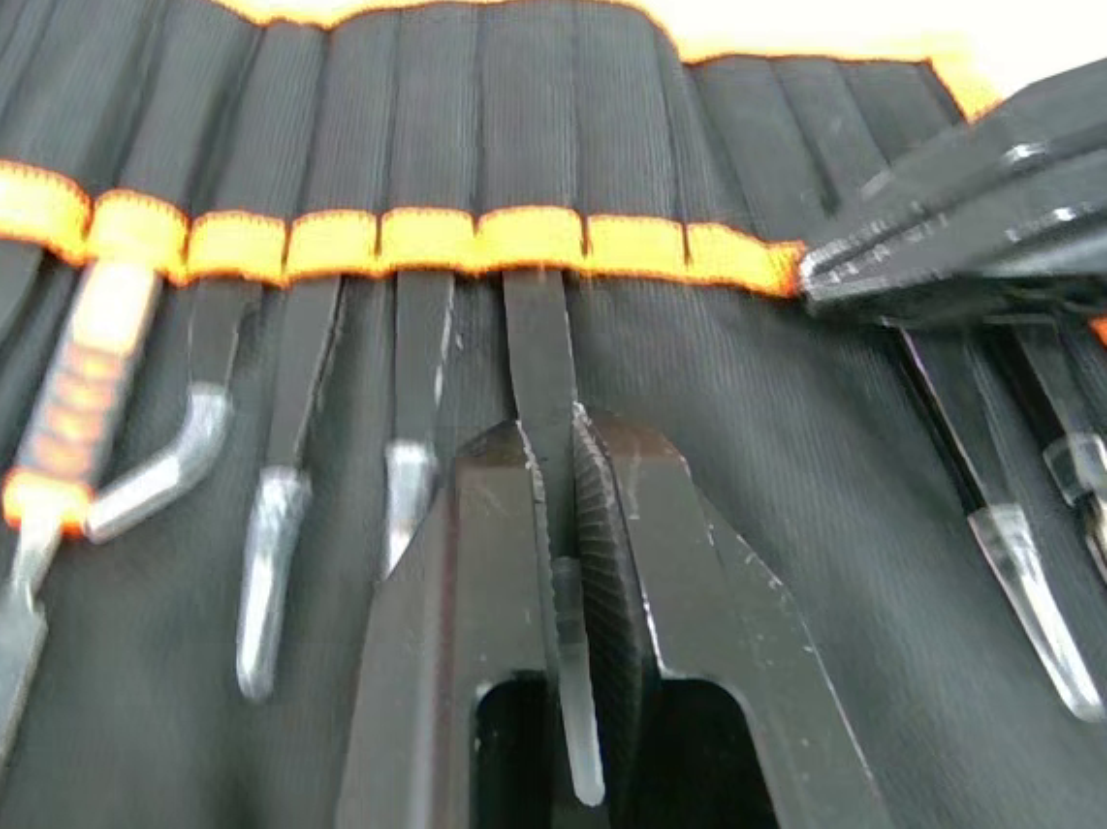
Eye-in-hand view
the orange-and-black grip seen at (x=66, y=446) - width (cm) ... 1.1
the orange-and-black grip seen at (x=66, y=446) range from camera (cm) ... 9.7
